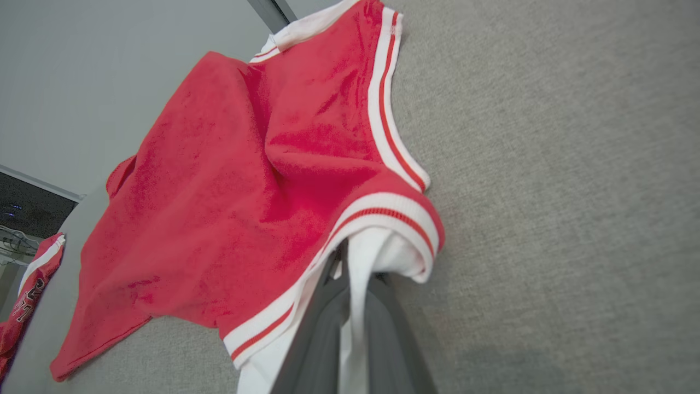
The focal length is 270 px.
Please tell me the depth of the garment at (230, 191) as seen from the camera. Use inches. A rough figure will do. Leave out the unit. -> 7
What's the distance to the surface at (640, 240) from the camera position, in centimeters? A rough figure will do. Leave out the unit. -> 9
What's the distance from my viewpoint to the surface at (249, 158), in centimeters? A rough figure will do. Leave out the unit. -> 18
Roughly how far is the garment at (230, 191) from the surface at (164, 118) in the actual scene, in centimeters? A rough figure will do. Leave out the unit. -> 13
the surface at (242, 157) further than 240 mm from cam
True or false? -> false
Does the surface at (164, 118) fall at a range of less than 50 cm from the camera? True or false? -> true
